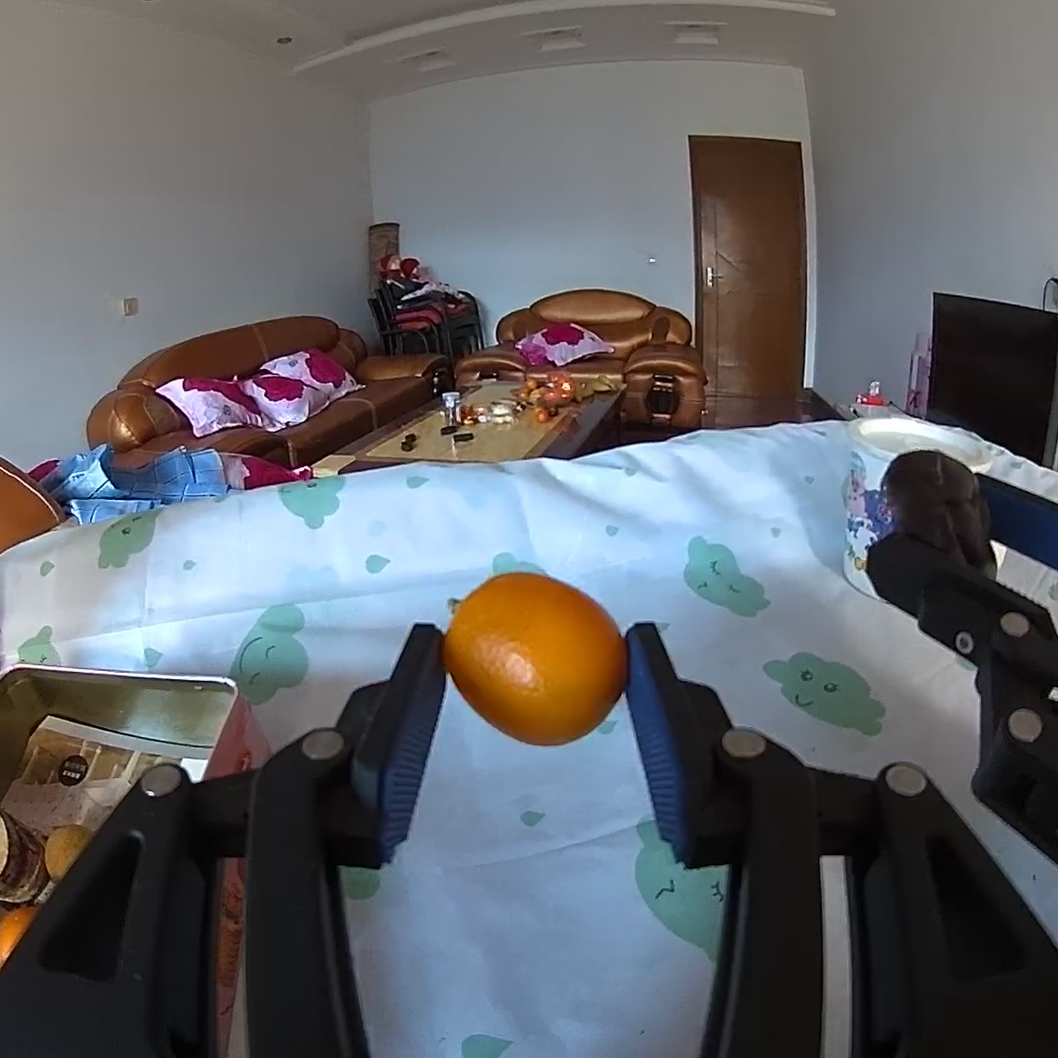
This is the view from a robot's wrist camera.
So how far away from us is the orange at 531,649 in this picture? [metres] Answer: 0.10 m
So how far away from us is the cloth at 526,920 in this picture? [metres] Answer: 0.14 m
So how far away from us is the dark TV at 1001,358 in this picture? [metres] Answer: 1.13 m
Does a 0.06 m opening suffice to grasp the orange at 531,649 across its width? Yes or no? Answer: yes
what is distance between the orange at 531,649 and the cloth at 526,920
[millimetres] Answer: 111 mm
